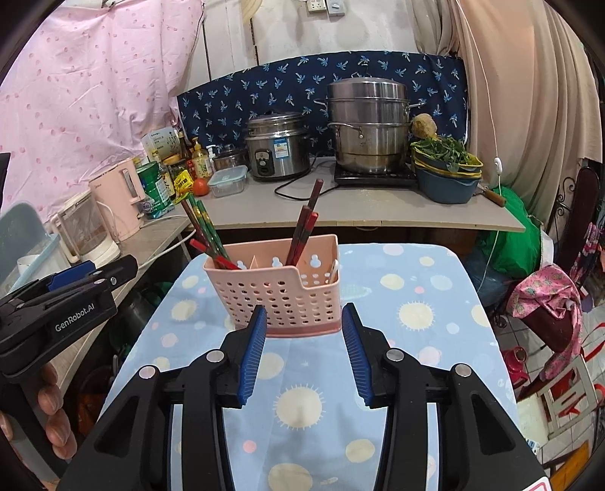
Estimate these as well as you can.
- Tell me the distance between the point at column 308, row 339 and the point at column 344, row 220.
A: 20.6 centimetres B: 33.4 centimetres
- B
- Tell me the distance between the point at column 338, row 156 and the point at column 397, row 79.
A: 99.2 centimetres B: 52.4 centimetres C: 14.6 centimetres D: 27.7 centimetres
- B
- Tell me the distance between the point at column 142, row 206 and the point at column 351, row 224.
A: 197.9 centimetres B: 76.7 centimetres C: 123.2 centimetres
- B
